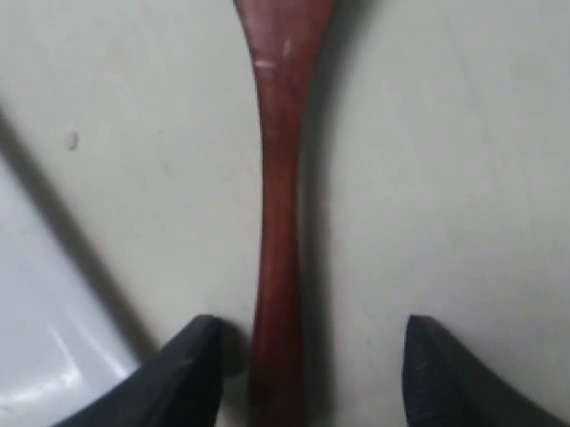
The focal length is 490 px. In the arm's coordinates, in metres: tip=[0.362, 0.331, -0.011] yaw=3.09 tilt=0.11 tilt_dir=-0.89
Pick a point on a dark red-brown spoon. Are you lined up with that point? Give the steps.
Dark red-brown spoon: pixel (285, 30)
Spot straight below the gripper: (316, 350)
Offset right in the image: about -0.007 m
Offset up in the image: about 0.073 m
Image right, in the arm's axes = (cos(yaw), sin(yaw)) = (cos(3.09), sin(3.09)) = (-0.999, 0.052)
Image up, in the arm's axes = (-sin(yaw), cos(yaw)) = (-0.052, -0.999)
Move = offset right * image right + offset up * image up = -0.007 * (-0.999, 0.052) + 0.073 * (-0.052, -0.999) = (0.003, -0.073) m
New position = tip + move = (0.362, 0.331) + (0.003, -0.073) = (0.365, 0.258) m
Distance to move = sqrt(0.003^2 + (-0.073)^2) = 0.073 m
Lined up (within 0.02 m)? 0.073 >= 0.02, so no
